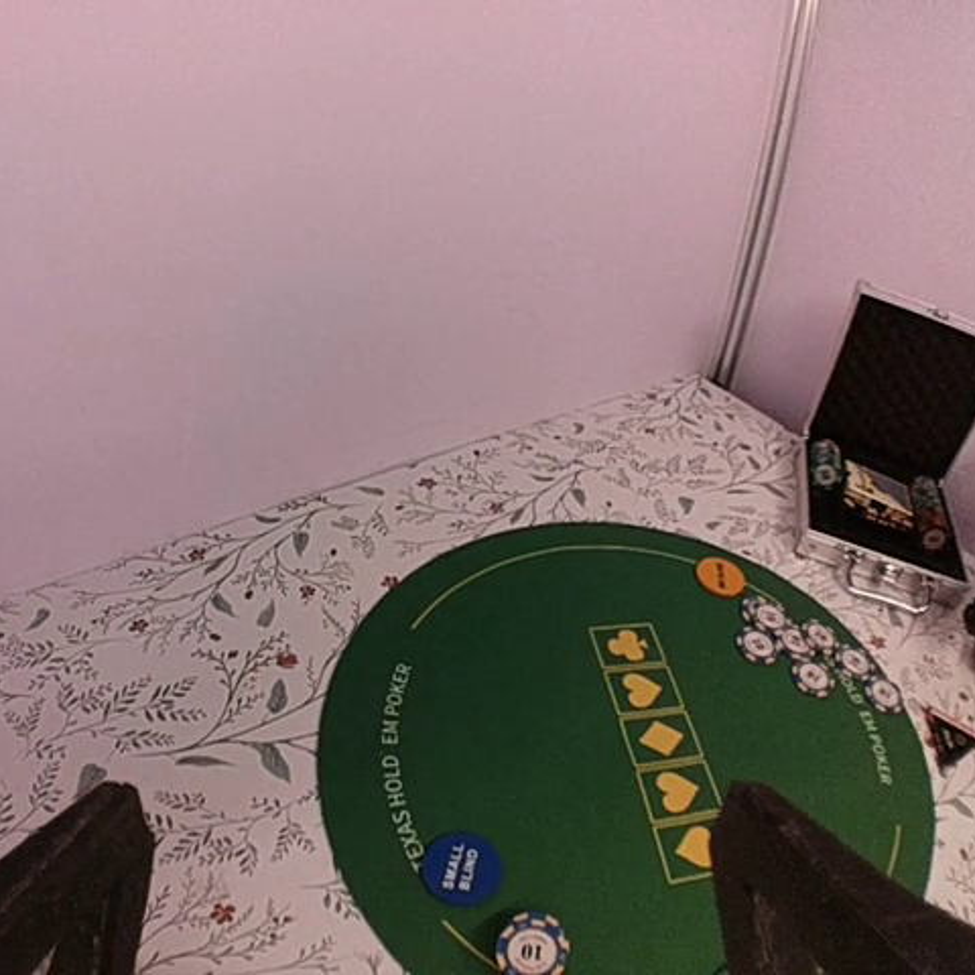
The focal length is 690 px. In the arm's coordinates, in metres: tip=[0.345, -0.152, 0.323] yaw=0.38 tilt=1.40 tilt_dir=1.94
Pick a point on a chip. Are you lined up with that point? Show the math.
Chip: at (531, 943)
Where the gripper would land, going straight down: below the picture
Offset right in the picture ≈ 0.076 m
Offset up in the picture ≈ 0.067 m
Picture right, in the arm's axes = (cos(yaw), sin(yaw)) = (cos(0.38), sin(0.38)) = (0.929, 0.371)
Picture up, in the arm's axes = (-sin(yaw), cos(yaw)) = (-0.371, 0.929)
Move = offset right × picture right + offset up × picture up = 0.076 × (0.929, 0.371) + 0.067 × (-0.371, 0.929) = (0.046, 0.090) m
New position = tip + move = (0.345, -0.152) + (0.046, 0.090) = (0.391, -0.062) m
Length of the move = √(0.046² + 0.090²) = 0.101 m
Lined up (within 0.02 m)? 0.101 ≥ 0.02, so no
